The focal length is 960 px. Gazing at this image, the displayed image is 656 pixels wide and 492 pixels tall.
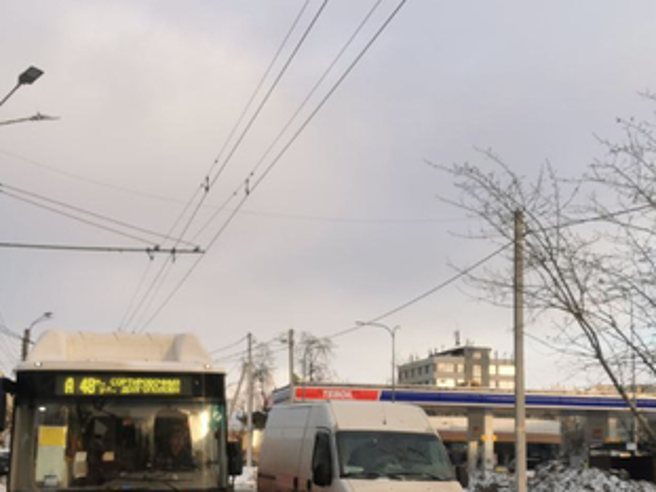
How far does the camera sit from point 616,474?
107ft

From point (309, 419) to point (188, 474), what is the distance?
5061 mm

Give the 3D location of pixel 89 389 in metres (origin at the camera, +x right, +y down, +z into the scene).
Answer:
(-2.67, 1.62, 10.72)

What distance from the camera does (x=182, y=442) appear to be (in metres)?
10.8

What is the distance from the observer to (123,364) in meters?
11.0

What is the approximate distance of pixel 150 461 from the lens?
10.7m

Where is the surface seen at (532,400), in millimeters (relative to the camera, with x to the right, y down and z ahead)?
(13156, 9950, 60921)

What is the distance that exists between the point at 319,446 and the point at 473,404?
43107mm

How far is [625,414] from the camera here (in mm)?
61944

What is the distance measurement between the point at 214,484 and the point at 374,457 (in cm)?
363

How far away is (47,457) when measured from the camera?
1040cm

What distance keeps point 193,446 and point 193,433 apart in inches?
5.7

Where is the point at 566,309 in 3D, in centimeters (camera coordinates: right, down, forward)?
(414, 112, 1658)

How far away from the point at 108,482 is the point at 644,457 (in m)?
29.3

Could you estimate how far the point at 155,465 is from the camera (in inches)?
419

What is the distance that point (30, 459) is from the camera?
10359 millimetres

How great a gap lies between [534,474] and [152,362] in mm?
29543

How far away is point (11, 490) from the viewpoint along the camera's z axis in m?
10.3
